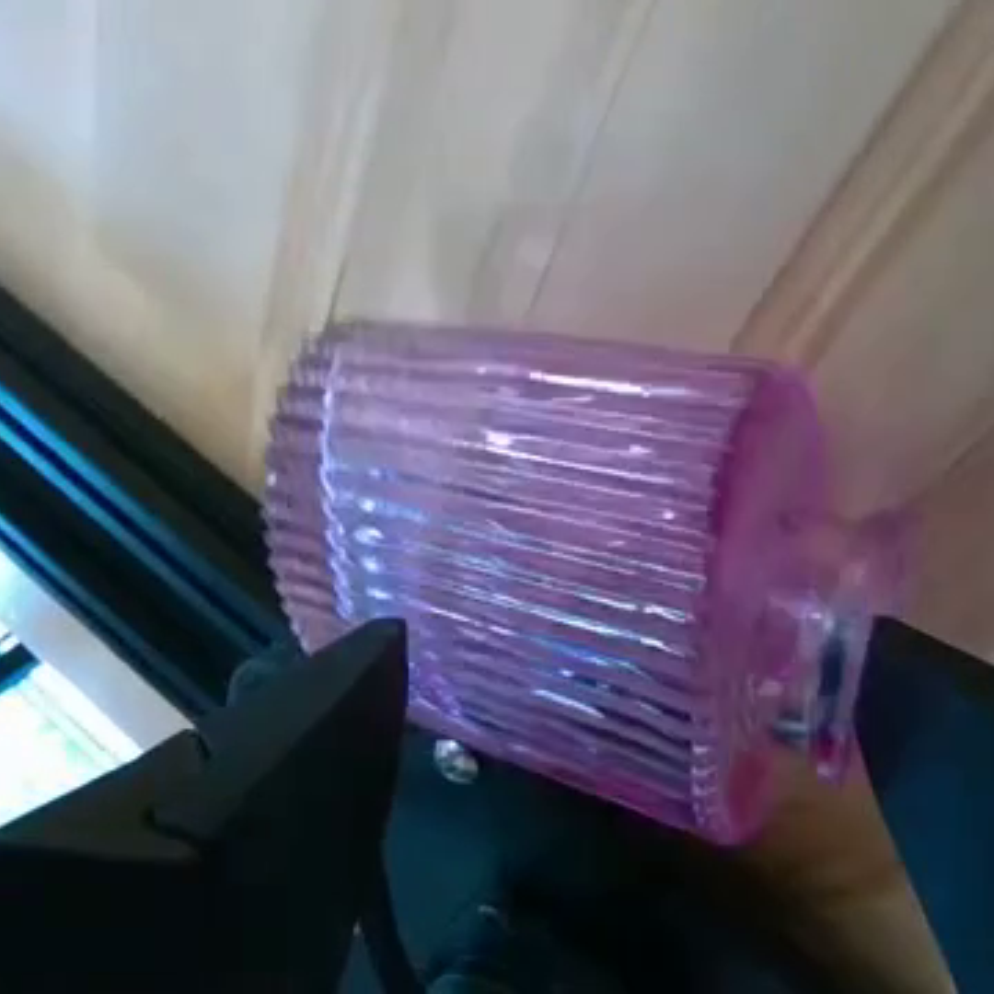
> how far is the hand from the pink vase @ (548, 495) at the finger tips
Looks like 23 millimetres.
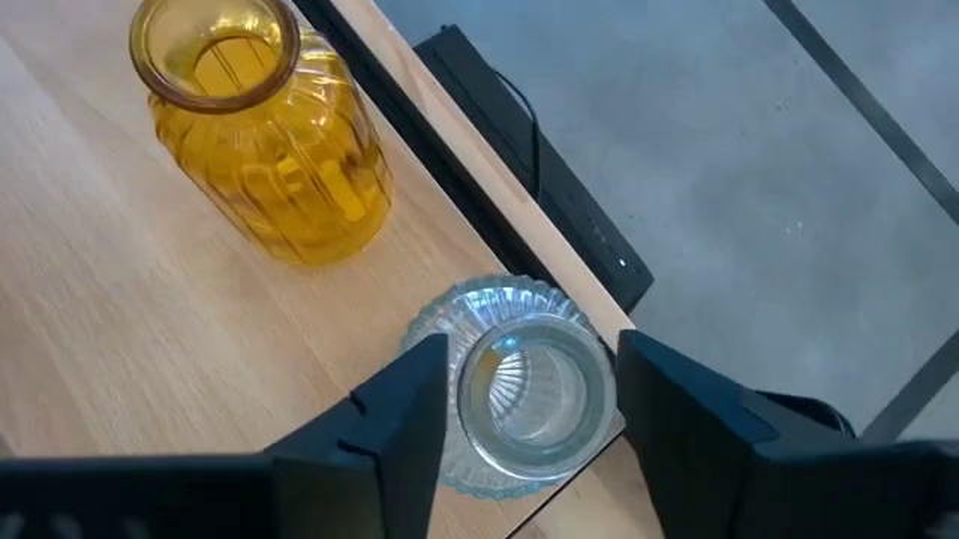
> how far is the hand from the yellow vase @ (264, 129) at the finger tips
Looks like 85 millimetres.
